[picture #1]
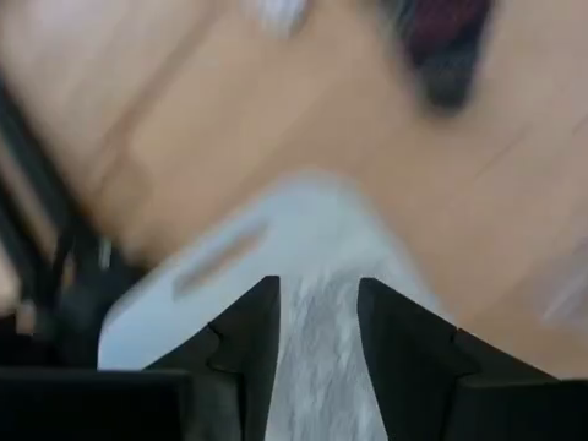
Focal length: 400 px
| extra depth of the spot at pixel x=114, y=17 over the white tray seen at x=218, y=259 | 5.1 cm. |
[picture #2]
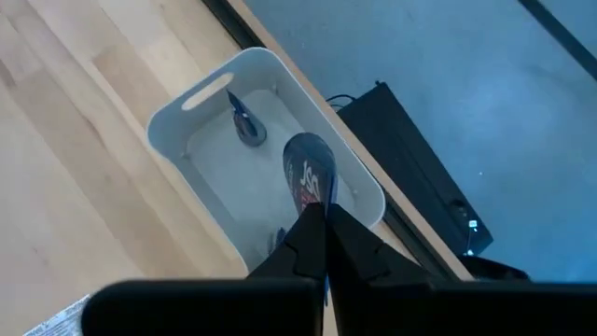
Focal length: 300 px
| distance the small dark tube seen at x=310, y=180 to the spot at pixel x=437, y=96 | 123.6 cm. |
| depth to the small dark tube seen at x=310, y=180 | 13.0 cm. |
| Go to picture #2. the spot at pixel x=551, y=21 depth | 125.1 cm. |
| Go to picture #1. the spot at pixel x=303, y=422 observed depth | 21.4 cm. |
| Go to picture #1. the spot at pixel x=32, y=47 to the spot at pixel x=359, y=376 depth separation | 12.7 cm. |
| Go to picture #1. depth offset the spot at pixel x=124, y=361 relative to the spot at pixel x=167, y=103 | -4.8 cm. |
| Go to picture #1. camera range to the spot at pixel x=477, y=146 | 19.8 cm. |
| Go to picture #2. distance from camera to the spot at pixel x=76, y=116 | 34.3 cm. |
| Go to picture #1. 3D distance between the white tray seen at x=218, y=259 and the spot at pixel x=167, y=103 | 11.6 cm. |
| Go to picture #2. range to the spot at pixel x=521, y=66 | 122.4 cm. |
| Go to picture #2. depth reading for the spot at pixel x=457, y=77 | 120.8 cm. |
